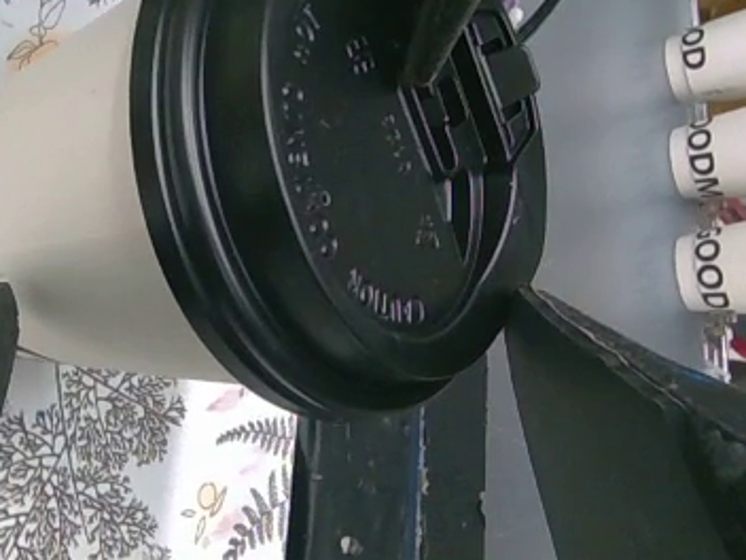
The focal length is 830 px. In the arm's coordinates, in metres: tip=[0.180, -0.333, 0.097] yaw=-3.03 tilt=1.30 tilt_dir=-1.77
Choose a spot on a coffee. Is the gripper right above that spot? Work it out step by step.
Coffee: pixel (60, 198)
Going straight down, the gripper lands at: (257, 305)
Error right in the picture ≈ -0.035 m
Error up in the picture ≈ 0.014 m
Picture right, in the arm's axes = (cos(yaw), sin(yaw)) = (cos(-3.03), sin(-3.03)) = (-0.994, -0.111)
Picture up, in the arm's axes = (-sin(yaw), cos(yaw)) = (0.111, -0.994)
Move = error right × picture right + error up × picture up = -0.035 × (-0.994, -0.111) + 0.014 × (0.111, -0.994) = (0.036, -0.010) m
Goal = tip + move = (0.180, -0.333) + (0.036, -0.010) = (0.216, -0.343) m
Length of the move = √(0.036² + (-0.010)²) = 0.037 m
Lined up (within 0.02 m)? 0.037 ≥ 0.02, so no
